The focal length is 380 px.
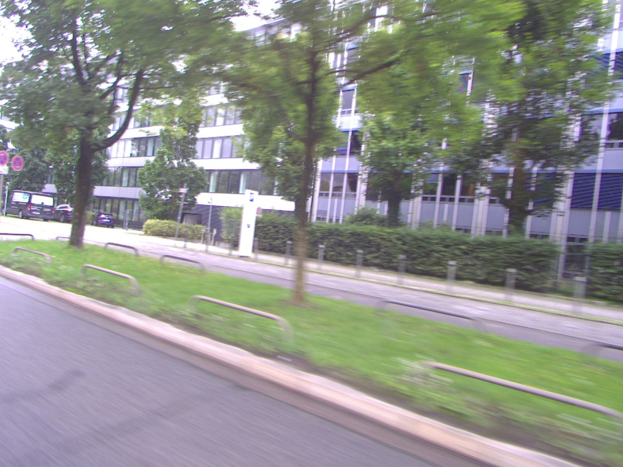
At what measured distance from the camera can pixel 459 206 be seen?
968 inches

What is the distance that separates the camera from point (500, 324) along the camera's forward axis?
7.51 meters

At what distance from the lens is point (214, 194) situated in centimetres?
3747

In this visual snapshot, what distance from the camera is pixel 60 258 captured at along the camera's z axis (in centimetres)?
1038

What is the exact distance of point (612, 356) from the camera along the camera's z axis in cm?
592

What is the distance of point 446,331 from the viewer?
21.0 ft

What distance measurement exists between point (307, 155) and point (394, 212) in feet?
45.6

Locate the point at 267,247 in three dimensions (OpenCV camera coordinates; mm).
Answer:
(-2509, 755, 21896)

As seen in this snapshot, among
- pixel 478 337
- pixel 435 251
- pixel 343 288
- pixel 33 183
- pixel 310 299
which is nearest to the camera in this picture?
pixel 478 337

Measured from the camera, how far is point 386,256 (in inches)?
710

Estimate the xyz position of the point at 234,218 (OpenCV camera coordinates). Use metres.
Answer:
(-4.64, -0.84, 23.18)

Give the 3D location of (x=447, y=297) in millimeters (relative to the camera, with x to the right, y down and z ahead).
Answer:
(3729, 1696, 10458)

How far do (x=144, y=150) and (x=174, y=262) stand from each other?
125 ft

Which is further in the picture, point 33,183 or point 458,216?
point 33,183

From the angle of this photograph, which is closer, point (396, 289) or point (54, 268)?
point (54, 268)

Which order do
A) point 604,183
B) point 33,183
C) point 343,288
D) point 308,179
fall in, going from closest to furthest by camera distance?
1. point 308,179
2. point 343,288
3. point 604,183
4. point 33,183

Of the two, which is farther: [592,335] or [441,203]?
[441,203]

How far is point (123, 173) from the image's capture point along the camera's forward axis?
4420 cm

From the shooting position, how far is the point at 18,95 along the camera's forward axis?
10450 mm

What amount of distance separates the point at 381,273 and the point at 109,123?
38.2 feet

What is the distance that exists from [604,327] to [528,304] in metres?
2.50

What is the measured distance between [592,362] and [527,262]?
33.2 ft

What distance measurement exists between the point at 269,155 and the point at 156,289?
14.0 metres
